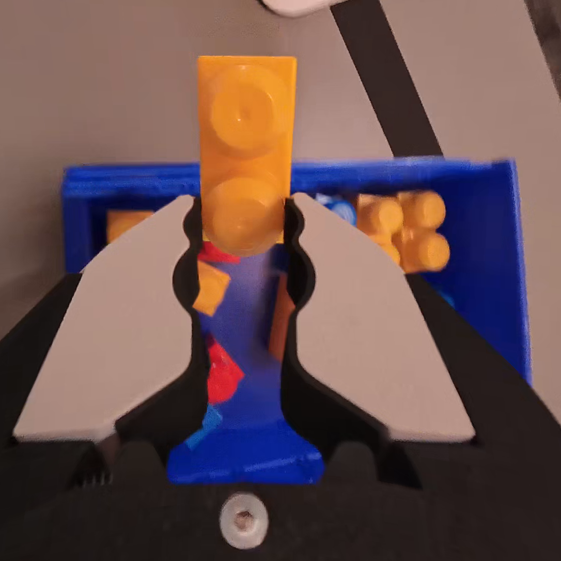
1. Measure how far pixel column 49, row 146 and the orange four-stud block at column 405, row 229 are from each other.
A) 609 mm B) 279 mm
B
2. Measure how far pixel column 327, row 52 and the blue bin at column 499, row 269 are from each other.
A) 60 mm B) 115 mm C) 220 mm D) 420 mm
C
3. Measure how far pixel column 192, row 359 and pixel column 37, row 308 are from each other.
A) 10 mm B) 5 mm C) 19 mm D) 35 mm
D
